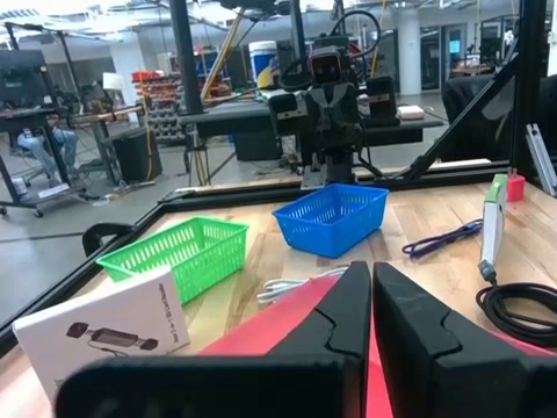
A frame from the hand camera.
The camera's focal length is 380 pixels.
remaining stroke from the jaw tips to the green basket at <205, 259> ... 319 mm.
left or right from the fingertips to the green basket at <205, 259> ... Left.
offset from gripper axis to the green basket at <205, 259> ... Left: 173 mm, then down: 157 mm.
